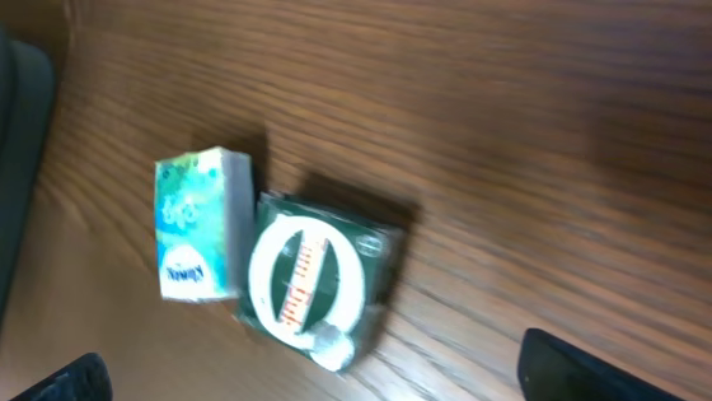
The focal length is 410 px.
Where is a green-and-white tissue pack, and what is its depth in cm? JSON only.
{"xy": [205, 189], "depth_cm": 20.3}
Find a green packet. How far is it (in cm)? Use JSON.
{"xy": [323, 253], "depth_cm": 17.3}
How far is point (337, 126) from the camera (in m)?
0.20
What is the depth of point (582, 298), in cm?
14.4
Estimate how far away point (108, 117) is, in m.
0.30
